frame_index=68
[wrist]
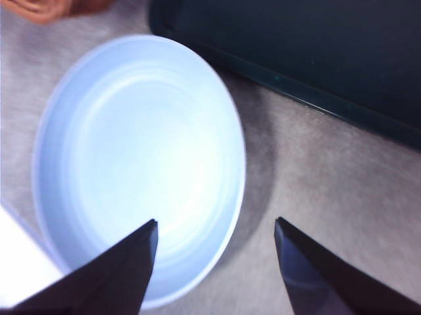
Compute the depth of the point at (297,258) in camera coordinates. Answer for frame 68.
approx. 0.09 m

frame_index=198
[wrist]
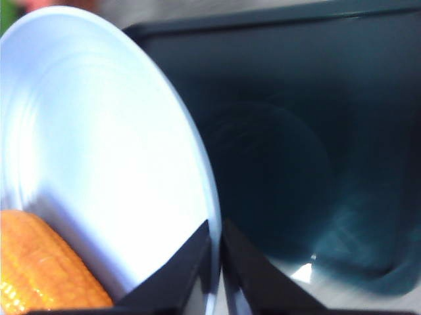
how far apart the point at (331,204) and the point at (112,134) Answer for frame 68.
approx. 0.19 m

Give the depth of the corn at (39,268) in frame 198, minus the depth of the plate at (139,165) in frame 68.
-0.08 m

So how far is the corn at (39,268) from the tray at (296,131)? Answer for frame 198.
approx. 0.17 m

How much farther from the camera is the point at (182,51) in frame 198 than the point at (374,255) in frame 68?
0.08 m

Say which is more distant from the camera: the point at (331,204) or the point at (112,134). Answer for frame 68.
the point at (112,134)

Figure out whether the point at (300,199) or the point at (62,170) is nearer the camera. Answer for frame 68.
the point at (300,199)

